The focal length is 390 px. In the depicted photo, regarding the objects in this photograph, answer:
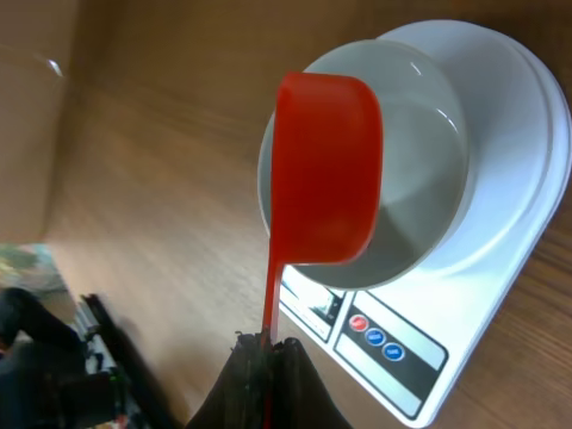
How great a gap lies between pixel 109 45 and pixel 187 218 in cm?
40.2

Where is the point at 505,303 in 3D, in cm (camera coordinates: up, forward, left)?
(-4.9, 21.3, -12.0)

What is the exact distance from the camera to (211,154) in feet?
1.368

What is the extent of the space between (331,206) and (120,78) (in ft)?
2.020

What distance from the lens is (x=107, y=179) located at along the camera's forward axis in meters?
0.619

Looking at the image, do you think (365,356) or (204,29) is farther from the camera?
(204,29)

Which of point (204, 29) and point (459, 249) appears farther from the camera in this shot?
point (204, 29)

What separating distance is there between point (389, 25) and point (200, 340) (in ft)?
1.132

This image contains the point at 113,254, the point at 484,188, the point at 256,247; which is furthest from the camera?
the point at 113,254

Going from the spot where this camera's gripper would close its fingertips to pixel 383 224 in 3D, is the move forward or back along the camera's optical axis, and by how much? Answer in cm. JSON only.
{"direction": "forward", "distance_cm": 12.4}

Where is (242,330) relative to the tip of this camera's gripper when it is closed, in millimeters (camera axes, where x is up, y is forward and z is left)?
(-76, 272, 39)

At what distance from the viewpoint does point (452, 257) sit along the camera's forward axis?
0.646ft

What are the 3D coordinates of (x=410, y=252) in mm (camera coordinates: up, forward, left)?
(-18, 191, -61)

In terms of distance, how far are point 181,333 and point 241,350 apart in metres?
0.392

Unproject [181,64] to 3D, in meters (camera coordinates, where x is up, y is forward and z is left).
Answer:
(0.184, 0.470, 0.128)

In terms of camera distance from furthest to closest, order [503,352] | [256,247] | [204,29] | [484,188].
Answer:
[204,29] → [256,247] → [503,352] → [484,188]

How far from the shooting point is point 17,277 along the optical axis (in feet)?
7.897

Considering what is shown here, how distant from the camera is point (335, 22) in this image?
1.005ft

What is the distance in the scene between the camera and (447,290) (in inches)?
8.36

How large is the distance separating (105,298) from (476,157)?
587mm

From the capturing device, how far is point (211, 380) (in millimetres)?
399

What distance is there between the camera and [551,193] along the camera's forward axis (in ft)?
0.596

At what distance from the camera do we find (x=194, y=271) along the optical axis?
16.90 inches

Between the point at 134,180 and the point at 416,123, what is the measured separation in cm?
44.8

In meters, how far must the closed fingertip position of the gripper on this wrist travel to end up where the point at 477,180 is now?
0.141

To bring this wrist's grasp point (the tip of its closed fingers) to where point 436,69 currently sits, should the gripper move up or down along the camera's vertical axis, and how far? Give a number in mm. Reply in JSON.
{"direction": "up", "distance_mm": 96}

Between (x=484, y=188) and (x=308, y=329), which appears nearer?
(x=484, y=188)
